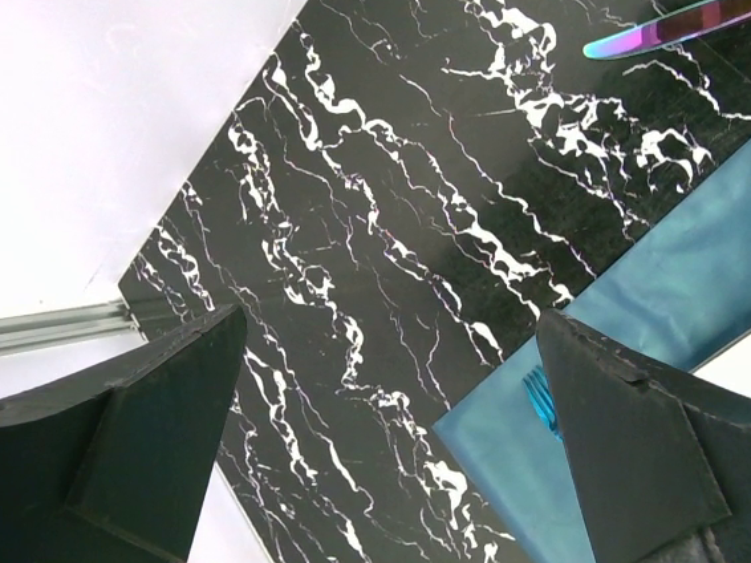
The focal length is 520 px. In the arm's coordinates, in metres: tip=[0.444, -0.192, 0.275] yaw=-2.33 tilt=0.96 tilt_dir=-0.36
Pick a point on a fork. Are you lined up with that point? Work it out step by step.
Fork: at (535, 383)
Spot straight below the gripper: (566, 282)
Error right in the picture ≈ -0.021 m
Error up in the picture ≈ -0.077 m
Picture right, in the arm's axes = (cos(yaw), sin(yaw)) = (cos(-2.33), sin(-2.33)) = (-0.688, -0.725)
Picture up, in the arm's axes = (-sin(yaw), cos(yaw)) = (0.725, -0.688)
Move = error right · picture right + error up · picture up = -0.021 · (-0.688, -0.725) + (-0.077) · (0.725, -0.688) = (-0.041, 0.068) m
New position = tip + move = (0.444, -0.192) + (-0.041, 0.068) = (0.403, -0.124) m
Length of the move = √((-0.041)² + 0.068²) = 0.079 m
Lined up (within 0.02 m)? 0.079 ≥ 0.02, so no
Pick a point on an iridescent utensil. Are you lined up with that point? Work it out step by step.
Iridescent utensil: at (730, 8)
Spot straight below the gripper: (566, 282)
Error right in the picture ≈ 0.099 m
Error up in the picture ≈ 0.177 m
Picture right, in the arm's axes = (cos(yaw), sin(yaw)) = (cos(-2.33), sin(-2.33)) = (-0.688, -0.725)
Picture up, in the arm's axes = (-sin(yaw), cos(yaw)) = (0.725, -0.688)
Move = error right · picture right + error up · picture up = 0.099 · (-0.688, -0.725) + 0.177 · (0.725, -0.688) = (0.060, -0.194) m
New position = tip + move = (0.444, -0.192) + (0.060, -0.194) = (0.504, -0.386) m
Length of the move = √(0.060² + (-0.194)²) = 0.203 m
Lined up (within 0.02 m)? 0.203 ≥ 0.02, so no
